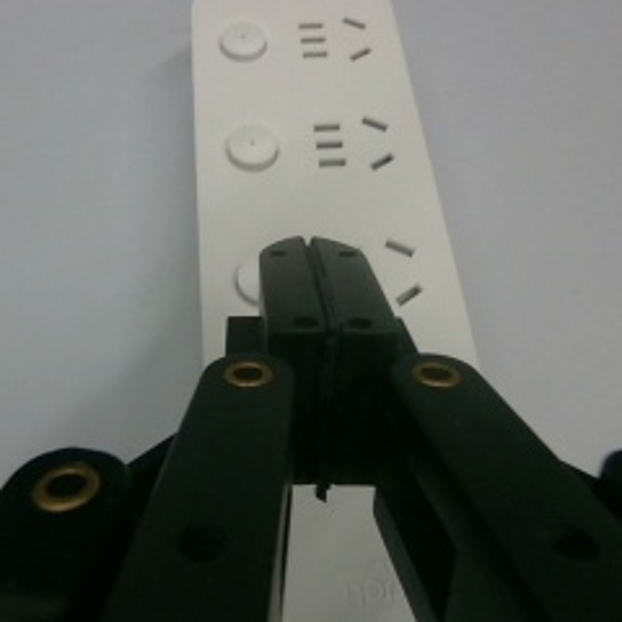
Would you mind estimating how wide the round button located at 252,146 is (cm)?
about 1.4 cm

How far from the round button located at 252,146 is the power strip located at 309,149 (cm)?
about 1.7 cm

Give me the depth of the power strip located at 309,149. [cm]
about 16.6 cm

